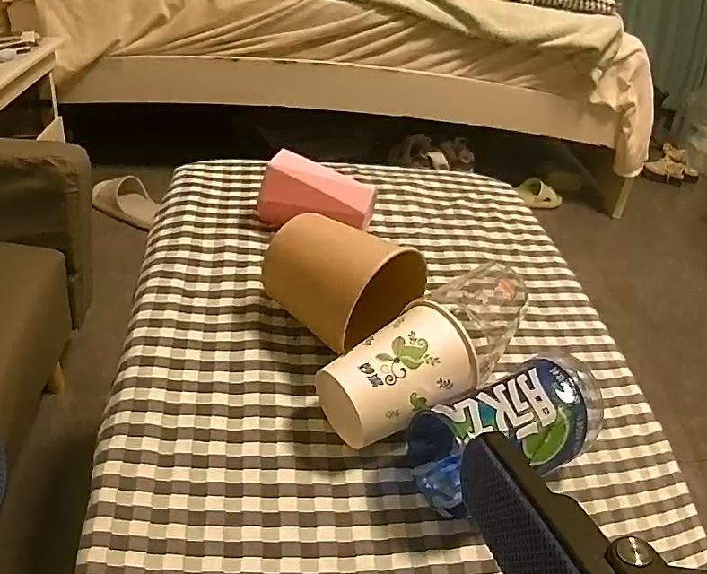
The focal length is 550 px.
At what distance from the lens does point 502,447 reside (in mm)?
107

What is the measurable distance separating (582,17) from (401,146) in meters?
0.721

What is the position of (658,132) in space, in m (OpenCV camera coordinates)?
(1.748, -0.820, 2.660)

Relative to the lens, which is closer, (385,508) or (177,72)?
(385,508)

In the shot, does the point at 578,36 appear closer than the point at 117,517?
No

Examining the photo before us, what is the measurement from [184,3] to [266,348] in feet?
4.087

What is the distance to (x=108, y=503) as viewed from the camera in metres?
0.266

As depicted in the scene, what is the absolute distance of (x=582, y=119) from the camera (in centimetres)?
154.8

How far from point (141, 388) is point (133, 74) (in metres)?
1.275

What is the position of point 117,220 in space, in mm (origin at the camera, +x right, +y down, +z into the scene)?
(-609, -176, 1339)

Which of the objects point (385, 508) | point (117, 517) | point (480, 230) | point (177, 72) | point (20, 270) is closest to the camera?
point (117, 517)

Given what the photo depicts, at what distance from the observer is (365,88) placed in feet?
4.735

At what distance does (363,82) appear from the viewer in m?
1.432

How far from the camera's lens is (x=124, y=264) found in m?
1.212

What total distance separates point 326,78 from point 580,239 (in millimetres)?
909

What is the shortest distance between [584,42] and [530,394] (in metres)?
1.422

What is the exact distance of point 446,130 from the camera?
177.9 cm

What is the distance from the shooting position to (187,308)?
1.315ft

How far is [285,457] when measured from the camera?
1.036 ft

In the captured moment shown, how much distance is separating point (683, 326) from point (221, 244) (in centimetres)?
139.6

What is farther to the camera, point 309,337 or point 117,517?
point 309,337

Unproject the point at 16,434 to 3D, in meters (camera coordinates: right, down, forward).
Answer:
(-0.431, 0.200, 0.606)

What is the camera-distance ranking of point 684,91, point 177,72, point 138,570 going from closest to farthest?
point 138,570 < point 177,72 < point 684,91
